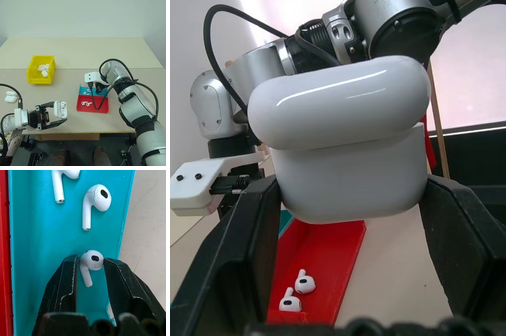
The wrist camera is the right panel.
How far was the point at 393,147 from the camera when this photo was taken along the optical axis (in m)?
0.085

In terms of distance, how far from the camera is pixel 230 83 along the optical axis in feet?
0.796

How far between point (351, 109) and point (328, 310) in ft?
0.624

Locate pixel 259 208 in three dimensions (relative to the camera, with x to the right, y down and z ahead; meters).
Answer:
(-0.020, 0.011, 0.072)

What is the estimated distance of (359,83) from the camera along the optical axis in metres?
0.073

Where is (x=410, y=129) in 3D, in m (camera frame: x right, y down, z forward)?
(0.021, -0.011, 0.083)

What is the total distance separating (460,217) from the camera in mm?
69

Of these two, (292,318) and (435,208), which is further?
(292,318)

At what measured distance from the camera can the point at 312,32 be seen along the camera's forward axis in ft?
0.770

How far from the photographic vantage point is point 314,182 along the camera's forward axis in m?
0.088

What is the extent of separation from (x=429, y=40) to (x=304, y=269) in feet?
0.760

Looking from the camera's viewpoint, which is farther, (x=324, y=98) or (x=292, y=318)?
(x=292, y=318)

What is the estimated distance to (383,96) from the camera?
2.85 inches

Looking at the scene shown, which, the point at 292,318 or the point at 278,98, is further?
the point at 292,318

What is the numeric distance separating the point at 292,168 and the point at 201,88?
20.7cm

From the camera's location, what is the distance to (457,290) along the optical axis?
0.071 metres

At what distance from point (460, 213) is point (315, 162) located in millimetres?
42

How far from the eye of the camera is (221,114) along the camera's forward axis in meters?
0.246

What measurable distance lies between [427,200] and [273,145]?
5.1cm

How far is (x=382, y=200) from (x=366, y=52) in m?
0.184

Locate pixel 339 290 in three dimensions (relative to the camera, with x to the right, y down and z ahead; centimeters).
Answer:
(0.1, 10.3, 23.3)
